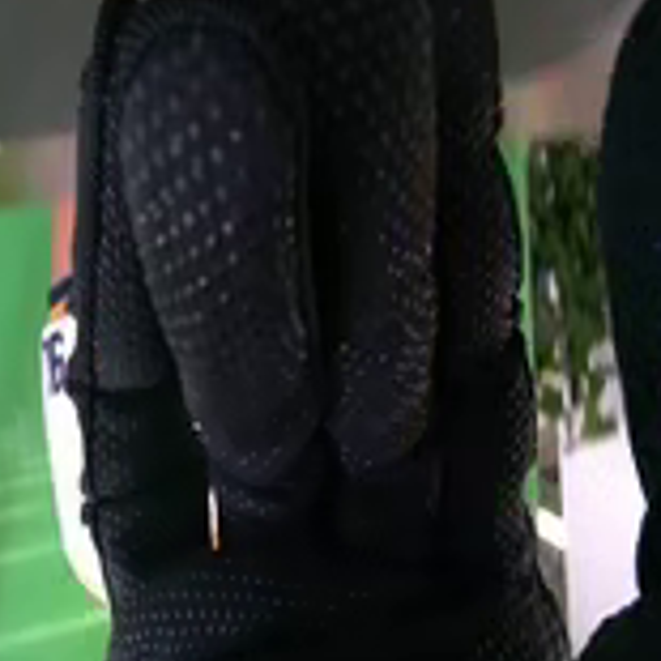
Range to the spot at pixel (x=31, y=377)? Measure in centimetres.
110

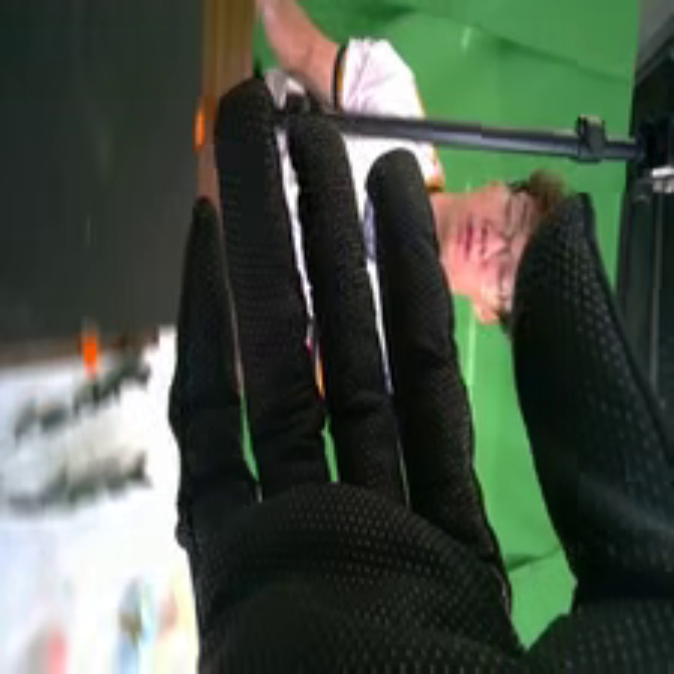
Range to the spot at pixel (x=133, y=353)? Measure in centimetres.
26

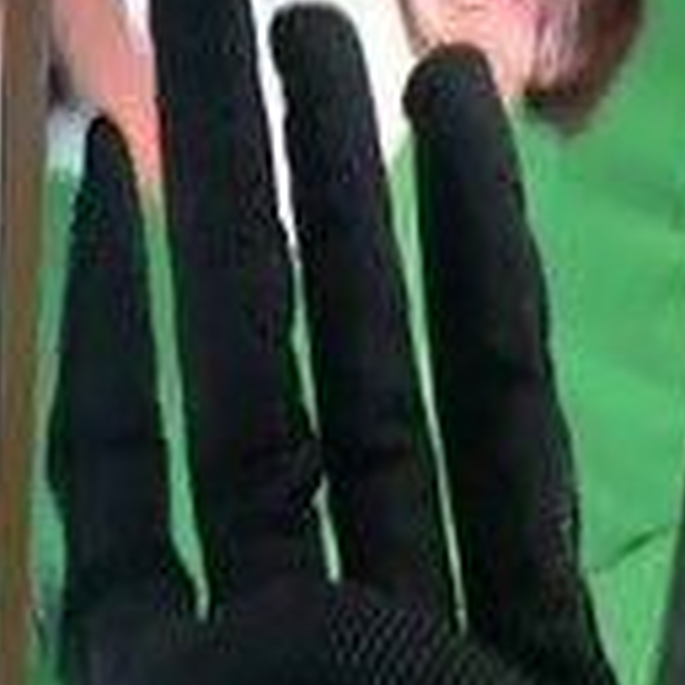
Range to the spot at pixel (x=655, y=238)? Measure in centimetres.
124

